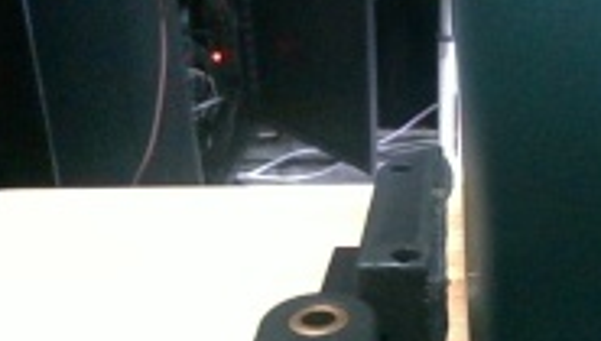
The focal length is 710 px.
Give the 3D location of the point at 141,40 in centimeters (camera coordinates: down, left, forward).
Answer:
(-24.0, 28.4, 140.0)

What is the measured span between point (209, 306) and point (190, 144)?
1191 mm

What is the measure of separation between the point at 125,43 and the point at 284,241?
110.2cm

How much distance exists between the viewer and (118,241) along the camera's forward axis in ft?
1.310

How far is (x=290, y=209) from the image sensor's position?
41.7 cm

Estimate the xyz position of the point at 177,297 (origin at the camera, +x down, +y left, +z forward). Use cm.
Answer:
(5.9, 5.5, 34.3)

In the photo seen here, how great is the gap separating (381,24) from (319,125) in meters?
0.305

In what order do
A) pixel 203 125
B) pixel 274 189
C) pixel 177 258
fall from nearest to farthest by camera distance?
pixel 177 258
pixel 274 189
pixel 203 125

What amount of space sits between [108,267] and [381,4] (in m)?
1.531

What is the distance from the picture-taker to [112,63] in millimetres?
1420

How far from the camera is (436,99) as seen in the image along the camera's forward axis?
191.6 centimetres

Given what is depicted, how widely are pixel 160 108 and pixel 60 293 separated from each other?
1.111m

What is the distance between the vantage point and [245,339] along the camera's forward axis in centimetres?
30.6

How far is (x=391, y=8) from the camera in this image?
1.799 metres

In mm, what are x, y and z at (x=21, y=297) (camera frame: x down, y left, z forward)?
(59, 126, 358)

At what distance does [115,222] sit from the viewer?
16.61 inches

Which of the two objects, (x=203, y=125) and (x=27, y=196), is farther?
(x=203, y=125)

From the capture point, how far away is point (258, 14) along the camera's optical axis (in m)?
1.994

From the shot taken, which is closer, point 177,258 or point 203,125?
point 177,258

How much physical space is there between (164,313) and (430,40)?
162.2cm

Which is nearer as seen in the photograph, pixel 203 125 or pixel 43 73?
pixel 43 73

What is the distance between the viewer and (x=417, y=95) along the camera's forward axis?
1910 millimetres

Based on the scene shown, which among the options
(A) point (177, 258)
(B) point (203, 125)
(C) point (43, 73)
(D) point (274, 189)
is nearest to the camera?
(A) point (177, 258)
